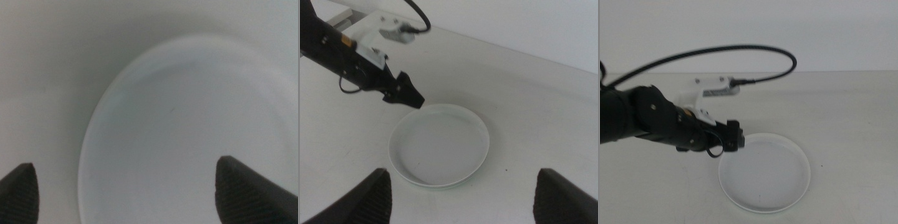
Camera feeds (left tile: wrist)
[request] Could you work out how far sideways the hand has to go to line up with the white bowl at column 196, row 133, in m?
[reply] 0.055 metres right.
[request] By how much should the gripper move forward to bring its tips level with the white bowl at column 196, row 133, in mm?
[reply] I'd say 99 millimetres.
